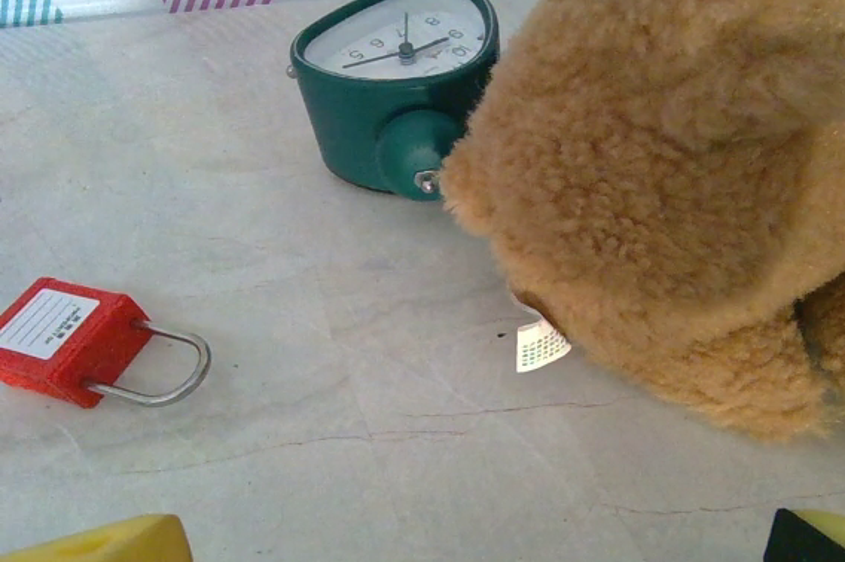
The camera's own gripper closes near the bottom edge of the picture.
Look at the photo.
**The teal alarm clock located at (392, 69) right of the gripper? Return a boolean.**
false

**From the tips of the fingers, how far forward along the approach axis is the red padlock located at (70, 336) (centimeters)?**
10.9 cm

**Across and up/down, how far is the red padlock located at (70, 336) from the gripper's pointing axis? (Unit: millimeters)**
left 140 mm, then down 20 mm

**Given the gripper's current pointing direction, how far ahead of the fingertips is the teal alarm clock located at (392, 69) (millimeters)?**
174 mm

